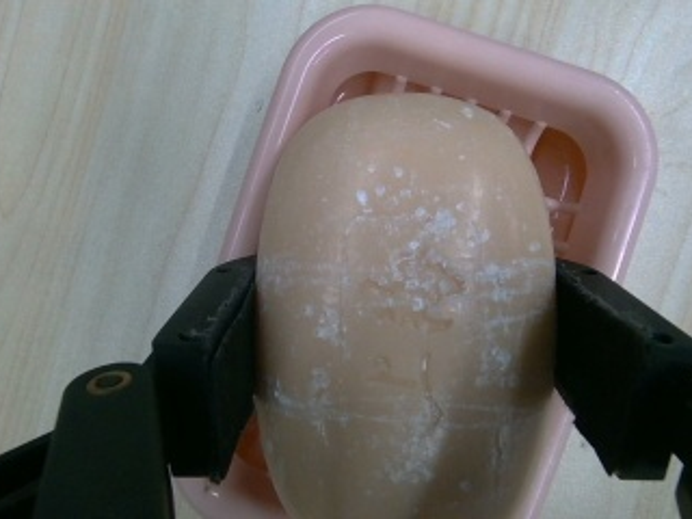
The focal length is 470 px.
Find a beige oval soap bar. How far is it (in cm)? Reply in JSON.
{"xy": [405, 254], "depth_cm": 7.5}
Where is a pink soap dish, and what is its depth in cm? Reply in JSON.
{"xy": [373, 50], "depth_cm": 10.6}
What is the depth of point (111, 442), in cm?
5.5
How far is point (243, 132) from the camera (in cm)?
13.4
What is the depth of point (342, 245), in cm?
7.6
